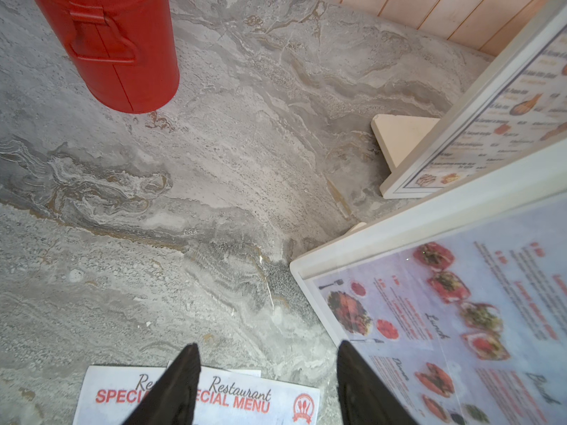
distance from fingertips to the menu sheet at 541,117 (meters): 0.30
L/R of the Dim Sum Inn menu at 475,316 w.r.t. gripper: right
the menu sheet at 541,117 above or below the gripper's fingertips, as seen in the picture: above
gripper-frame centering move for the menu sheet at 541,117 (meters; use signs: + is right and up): (0.24, 0.07)
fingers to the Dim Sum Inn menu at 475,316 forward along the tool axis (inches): 1
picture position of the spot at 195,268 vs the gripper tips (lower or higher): higher
